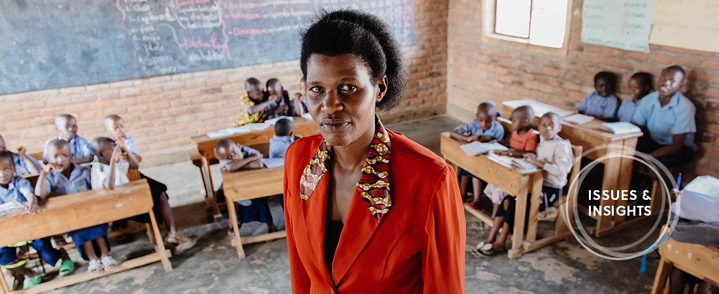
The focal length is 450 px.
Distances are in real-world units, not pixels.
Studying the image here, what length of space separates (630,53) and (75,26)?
5823mm

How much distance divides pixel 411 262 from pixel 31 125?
5.64 metres

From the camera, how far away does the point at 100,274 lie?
346 centimetres

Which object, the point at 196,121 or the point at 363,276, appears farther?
the point at 196,121

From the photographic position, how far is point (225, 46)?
5785 mm

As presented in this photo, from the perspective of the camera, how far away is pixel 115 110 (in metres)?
5.52

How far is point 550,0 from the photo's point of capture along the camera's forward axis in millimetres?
5152

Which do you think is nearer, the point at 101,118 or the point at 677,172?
the point at 677,172

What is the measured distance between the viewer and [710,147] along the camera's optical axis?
148 inches

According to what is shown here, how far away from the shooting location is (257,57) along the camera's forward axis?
19.6ft

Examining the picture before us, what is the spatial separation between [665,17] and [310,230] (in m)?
3.98

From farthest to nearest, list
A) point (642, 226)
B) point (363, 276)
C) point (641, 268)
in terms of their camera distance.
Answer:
point (642, 226), point (641, 268), point (363, 276)

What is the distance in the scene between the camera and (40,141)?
536 cm

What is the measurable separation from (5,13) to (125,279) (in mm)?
3468

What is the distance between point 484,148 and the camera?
3.72 metres

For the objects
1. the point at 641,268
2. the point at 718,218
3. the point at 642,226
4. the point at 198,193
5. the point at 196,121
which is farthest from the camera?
the point at 196,121

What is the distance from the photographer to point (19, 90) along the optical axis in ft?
16.8

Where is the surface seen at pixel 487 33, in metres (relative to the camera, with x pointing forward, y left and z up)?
(6.11, -1.72, 1.53)

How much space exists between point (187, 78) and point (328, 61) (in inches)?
201

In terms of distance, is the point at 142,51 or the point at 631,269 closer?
the point at 631,269

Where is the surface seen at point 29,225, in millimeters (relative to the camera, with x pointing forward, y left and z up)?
(3113, 2262, -540)

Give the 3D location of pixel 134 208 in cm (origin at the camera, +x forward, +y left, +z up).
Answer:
(338, 168, -46)

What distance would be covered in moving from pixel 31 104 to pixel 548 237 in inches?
221
